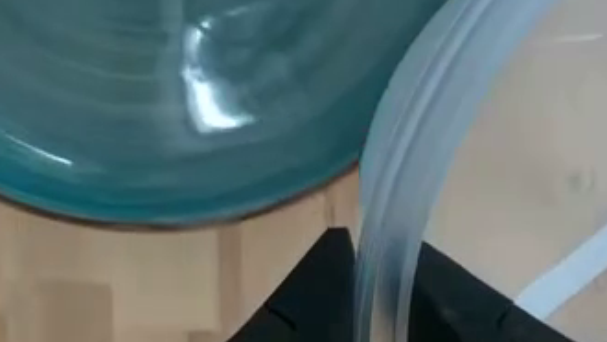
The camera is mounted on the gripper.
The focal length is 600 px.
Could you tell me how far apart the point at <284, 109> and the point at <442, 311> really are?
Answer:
approx 16.2 cm
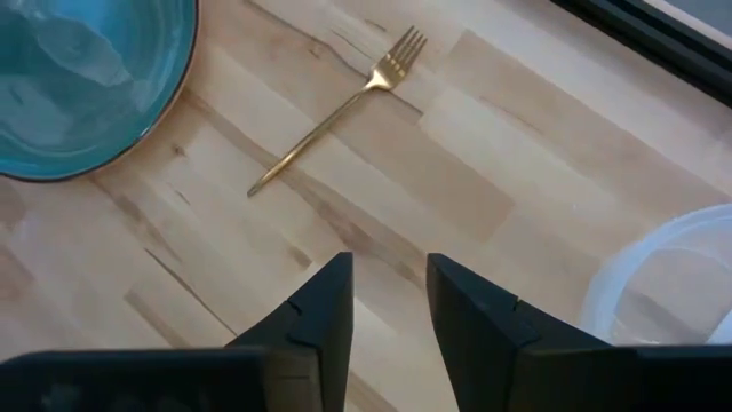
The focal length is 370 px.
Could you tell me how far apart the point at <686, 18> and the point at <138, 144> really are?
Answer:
approx 43.8 cm
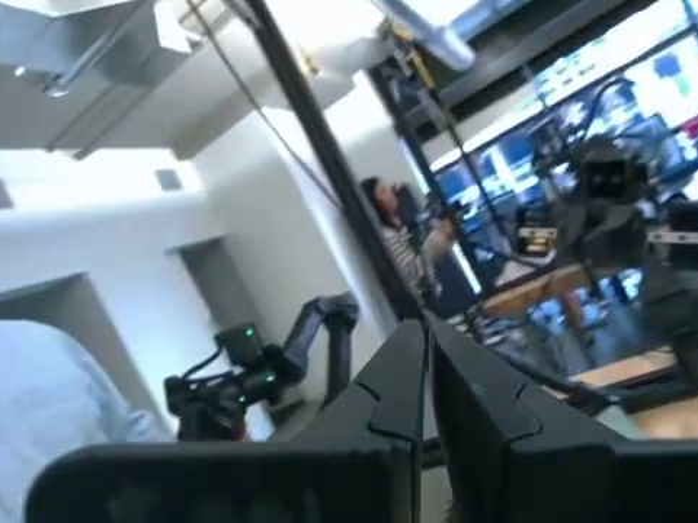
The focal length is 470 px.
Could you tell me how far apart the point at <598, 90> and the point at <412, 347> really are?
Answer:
approx 436.3 cm
